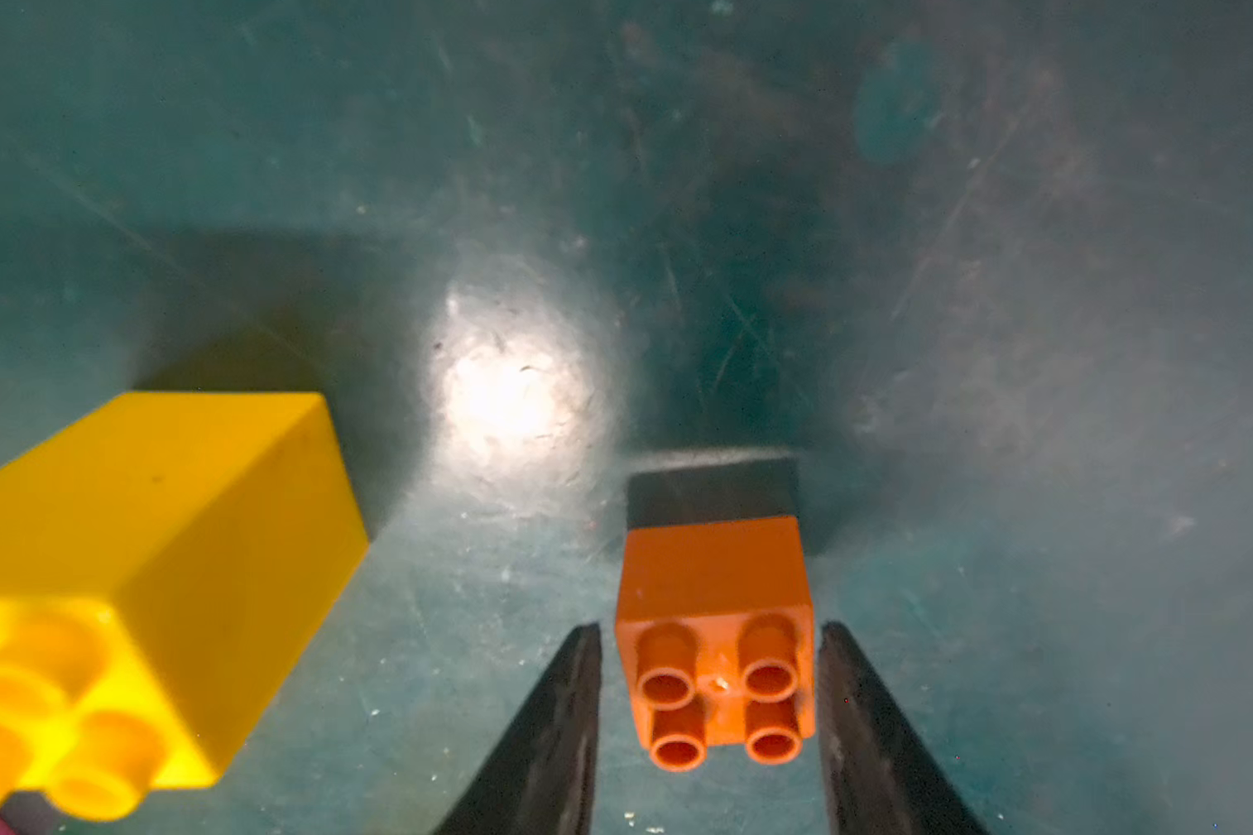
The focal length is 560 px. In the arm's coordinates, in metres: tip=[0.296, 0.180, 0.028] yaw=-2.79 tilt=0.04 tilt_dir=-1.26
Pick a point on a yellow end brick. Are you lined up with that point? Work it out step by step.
Yellow end brick: pixel (111, 596)
Spot straight below the gripper: (693, 664)
Error right in the picture ≈ -0.060 m
Error up in the picture ≈ 0.039 m
Picture right, in the arm's axes = (cos(yaw), sin(yaw)) = (cos(-2.79), sin(-2.79)) = (-0.939, -0.344)
Picture up, in the arm's axes = (-sin(yaw), cos(yaw)) = (0.344, -0.939)
Move = error right × picture right + error up × picture up = -0.060 × (-0.939, -0.344) + 0.039 × (0.344, -0.939) = (0.070, -0.016) m
New position = tip + move = (0.296, 0.180) + (0.070, -0.016) = (0.366, 0.164) m
Length of the move = √(0.070² + (-0.016)²) = 0.072 m
Lined up (within 0.02 m)? 0.072 ≥ 0.02, so no
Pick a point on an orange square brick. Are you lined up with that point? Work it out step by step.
Orange square brick: pixel (712, 607)
Spot straight below the gripper: (693, 664)
Error right in the picture ≈ 0.003 m
Error up in the picture ≈ 0.018 m
Picture right, in the arm's axes = (cos(yaw), sin(yaw)) = (cos(-2.79), sin(-2.79)) = (-0.939, -0.344)
Picture up, in the arm's axes = (-sin(yaw), cos(yaw)) = (0.344, -0.939)
Move = error right × picture right + error up × picture up = 0.003 × (-0.939, -0.344) + 0.018 × (0.344, -0.939) = (0.003, -0.018) m
New position = tip + move = (0.296, 0.180) + (0.003, -0.018) = (0.299, 0.162) m
Length of the move = √(0.003² + (-0.018)²) = 0.018 m
Lined up (within 0.02 m)? 0.018 < 0.02, so yes
